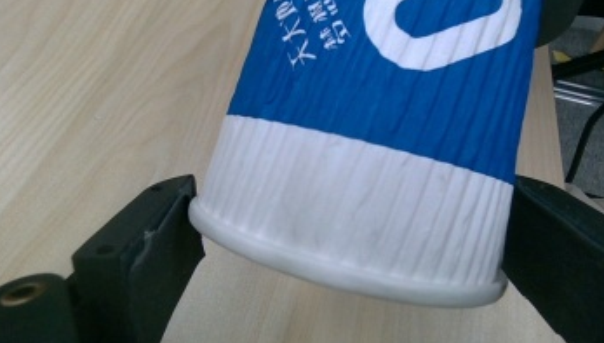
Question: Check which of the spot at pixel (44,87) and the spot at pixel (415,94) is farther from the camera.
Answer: spot at pixel (44,87)

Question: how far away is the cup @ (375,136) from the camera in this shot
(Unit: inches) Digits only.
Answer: 2.8

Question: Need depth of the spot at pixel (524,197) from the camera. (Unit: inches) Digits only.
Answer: 2.9

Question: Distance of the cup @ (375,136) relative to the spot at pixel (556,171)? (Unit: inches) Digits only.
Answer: 8.4

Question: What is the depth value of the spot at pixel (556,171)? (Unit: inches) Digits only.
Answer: 9.0

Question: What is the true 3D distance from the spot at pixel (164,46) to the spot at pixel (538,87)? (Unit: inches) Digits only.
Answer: 10.4

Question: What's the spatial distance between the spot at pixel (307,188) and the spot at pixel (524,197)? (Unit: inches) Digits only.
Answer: 1.7

